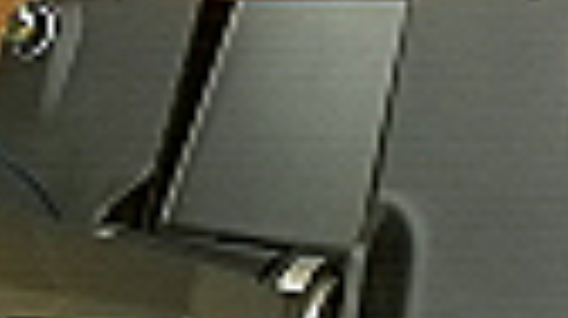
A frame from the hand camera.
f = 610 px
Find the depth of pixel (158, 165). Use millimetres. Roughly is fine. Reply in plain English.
The distance between the lens and pixel (158, 165) is 512 millimeters.

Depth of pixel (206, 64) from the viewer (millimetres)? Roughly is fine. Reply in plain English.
The camera is separated from pixel (206, 64) by 555 millimeters.

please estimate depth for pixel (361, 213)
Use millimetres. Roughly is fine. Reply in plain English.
From where the picture was taken, pixel (361, 213) is about 449 millimeters away.

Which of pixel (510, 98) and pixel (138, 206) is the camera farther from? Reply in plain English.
Of pixel (510, 98) and pixel (138, 206), the more remote from the camera is pixel (138, 206).

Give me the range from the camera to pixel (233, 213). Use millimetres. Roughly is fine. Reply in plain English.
The camera is separated from pixel (233, 213) by 489 millimeters.

